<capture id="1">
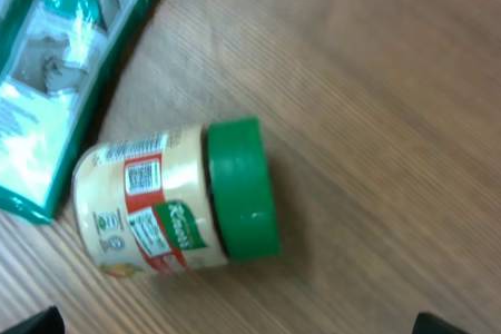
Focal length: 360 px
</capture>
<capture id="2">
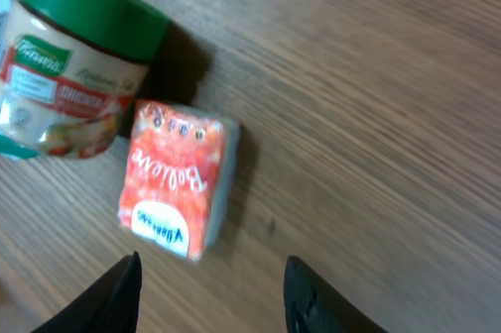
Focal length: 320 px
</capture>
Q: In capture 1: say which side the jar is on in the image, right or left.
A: left
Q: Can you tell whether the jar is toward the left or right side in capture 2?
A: left
